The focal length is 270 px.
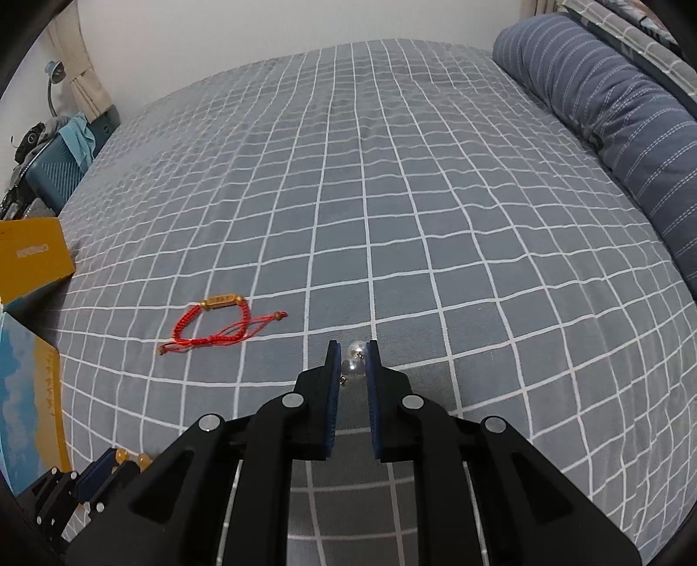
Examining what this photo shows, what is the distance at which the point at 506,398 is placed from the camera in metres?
0.14

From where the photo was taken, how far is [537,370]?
0.15 meters

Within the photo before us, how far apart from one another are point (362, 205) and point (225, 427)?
0.24 m

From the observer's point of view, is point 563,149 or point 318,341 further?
point 563,149

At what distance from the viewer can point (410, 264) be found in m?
0.21

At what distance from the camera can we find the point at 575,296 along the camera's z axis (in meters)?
0.17

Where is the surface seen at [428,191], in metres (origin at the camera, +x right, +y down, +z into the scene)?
(0.079, -0.099, 0.270)

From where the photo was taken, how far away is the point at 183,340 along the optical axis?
0.18 m

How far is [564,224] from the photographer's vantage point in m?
0.23

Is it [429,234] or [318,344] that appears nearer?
[318,344]

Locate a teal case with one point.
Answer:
(52,173)

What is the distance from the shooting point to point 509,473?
0.137 ft

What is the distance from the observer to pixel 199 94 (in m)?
0.57

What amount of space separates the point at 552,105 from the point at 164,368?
81.4 centimetres

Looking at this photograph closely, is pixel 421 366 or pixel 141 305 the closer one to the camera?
pixel 421 366

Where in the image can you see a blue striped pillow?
(619, 99)

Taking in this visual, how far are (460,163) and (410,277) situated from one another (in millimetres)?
199

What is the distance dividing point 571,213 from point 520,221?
9.0 cm

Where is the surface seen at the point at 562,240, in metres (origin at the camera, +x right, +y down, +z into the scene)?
(0.211, -0.044, 0.212)
